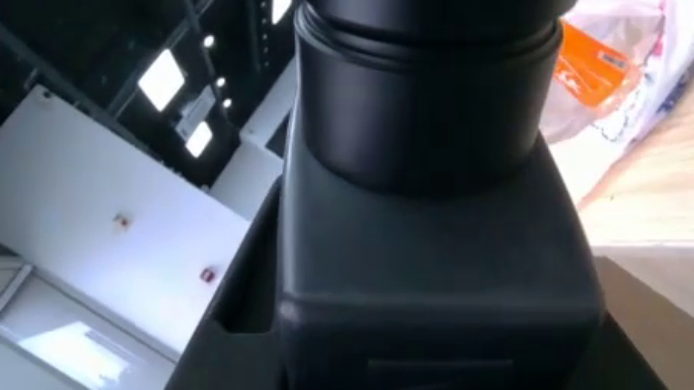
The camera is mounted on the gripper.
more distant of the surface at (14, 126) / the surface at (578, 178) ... The surface at (14, 126)
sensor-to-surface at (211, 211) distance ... 11.9 feet
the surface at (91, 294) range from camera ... 11.4 feet
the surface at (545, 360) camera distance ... 0.2 feet
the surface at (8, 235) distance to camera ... 11.2 feet
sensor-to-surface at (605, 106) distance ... 1.9 feet
